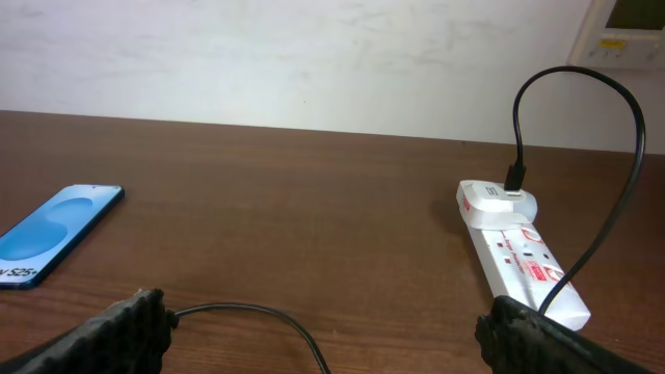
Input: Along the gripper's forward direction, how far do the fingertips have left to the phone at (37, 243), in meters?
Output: 0.201 meters
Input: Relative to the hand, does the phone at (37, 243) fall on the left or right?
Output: left
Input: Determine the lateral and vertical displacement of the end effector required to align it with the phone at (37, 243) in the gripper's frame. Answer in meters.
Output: 0.288 meters left, 0.117 meters down
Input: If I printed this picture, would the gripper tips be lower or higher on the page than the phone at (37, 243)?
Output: lower
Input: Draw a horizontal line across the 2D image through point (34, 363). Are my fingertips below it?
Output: no
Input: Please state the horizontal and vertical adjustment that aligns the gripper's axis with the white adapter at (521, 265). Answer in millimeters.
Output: 172 millimeters right, 121 millimeters down
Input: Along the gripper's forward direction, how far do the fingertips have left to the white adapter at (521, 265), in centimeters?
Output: 17.6 centimeters
